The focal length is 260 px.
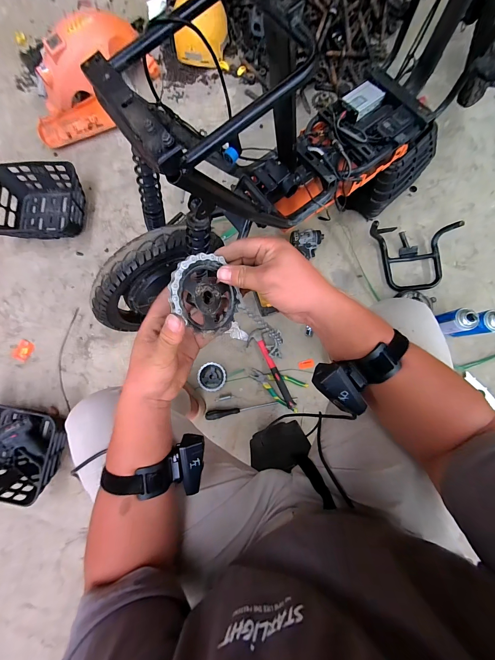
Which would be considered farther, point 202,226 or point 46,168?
point 46,168

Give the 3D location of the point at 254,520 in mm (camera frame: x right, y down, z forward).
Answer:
(12, 298, 409)

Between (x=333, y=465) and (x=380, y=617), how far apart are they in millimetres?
216

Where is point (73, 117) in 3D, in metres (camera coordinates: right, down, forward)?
(-0.643, -0.787, 0.969)

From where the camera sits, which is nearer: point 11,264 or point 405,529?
point 405,529

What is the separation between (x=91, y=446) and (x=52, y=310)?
0.781m

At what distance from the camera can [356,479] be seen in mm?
382

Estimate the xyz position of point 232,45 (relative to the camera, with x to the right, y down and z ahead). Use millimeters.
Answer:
(-55, -1071, 982)

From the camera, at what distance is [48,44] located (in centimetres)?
83.1

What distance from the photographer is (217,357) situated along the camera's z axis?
883 mm

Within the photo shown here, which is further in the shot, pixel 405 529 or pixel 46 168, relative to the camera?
pixel 46 168

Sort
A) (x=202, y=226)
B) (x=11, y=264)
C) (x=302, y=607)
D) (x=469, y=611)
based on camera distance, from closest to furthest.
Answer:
(x=469, y=611)
(x=302, y=607)
(x=202, y=226)
(x=11, y=264)

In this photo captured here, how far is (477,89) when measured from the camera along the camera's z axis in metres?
0.652

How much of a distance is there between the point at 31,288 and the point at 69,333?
8.71 inches

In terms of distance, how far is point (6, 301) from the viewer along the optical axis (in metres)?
0.937

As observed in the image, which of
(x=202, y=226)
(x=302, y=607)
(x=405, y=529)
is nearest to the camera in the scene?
(x=302, y=607)

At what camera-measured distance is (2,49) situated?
41.59 inches

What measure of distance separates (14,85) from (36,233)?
712 millimetres

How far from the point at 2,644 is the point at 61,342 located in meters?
0.975

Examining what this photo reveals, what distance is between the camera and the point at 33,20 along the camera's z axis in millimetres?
1074

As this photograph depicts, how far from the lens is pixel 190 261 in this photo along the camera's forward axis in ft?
0.881

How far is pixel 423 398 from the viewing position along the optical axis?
0.927 ft

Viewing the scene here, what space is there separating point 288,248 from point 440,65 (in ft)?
3.882
